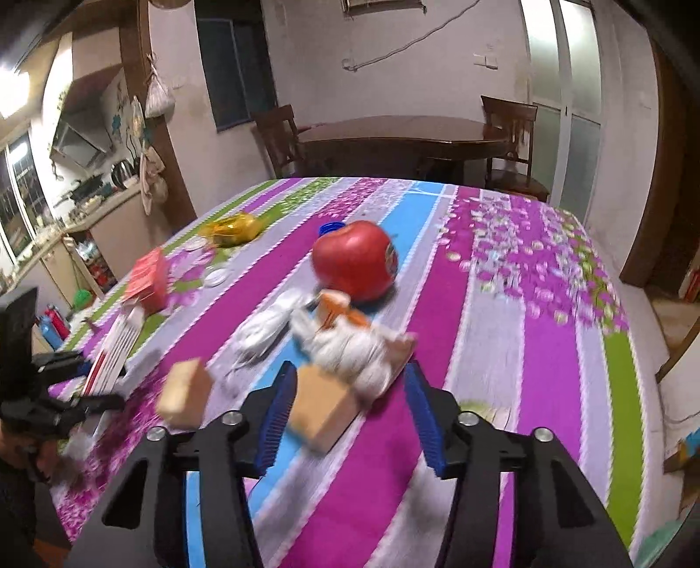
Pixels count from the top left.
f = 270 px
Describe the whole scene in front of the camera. A table covered with a colorful striped cloth holds a red apple-shaped object, tan blocks, bundled white items, a red box and a shiny yellow package. Two dark gripper fingers with blue inner pads reach in from the bottom, and another dark gripper is visible at the left. Behind the table are a dark wooden table with chairs and, to the left, a kitchen area.
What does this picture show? It shows a gripper's view of assorted objects on a table with a striped floral cloth, in a home with a dining table and kitchen in the background.
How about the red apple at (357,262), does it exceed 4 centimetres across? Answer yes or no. yes
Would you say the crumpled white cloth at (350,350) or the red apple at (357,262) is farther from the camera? the red apple
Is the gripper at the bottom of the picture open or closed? The gripper is open.
